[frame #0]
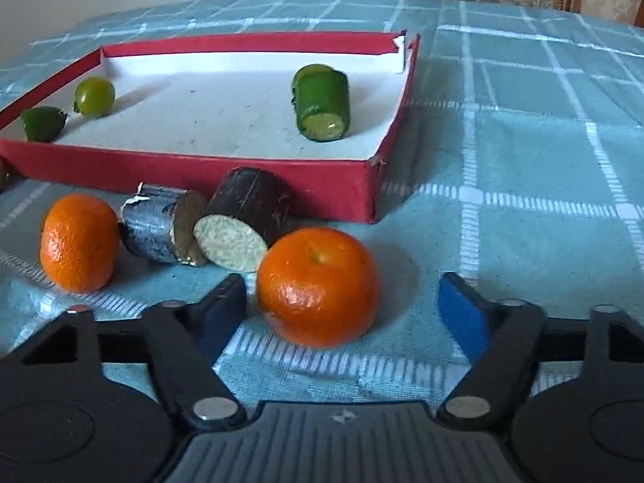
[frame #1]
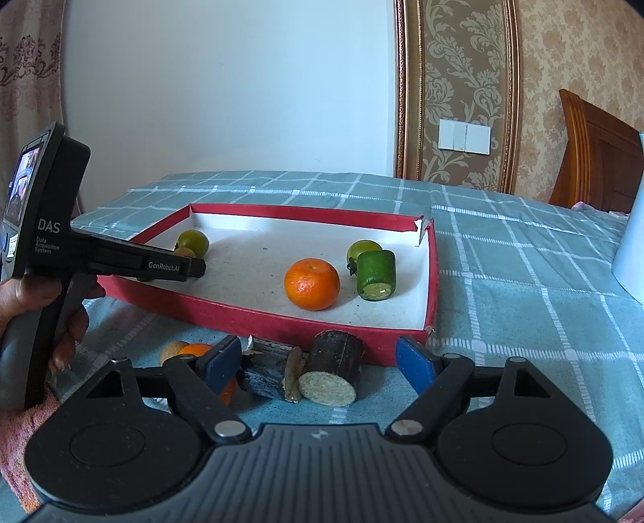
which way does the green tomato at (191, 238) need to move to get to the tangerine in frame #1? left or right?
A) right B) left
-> A) right
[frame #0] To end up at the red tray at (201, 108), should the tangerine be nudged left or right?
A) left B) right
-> A) left
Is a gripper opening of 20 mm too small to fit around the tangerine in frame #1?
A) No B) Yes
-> B) Yes
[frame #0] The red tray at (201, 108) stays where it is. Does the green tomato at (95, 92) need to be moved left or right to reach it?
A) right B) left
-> A) right
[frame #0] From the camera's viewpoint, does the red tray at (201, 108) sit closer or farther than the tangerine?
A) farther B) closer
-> A) farther
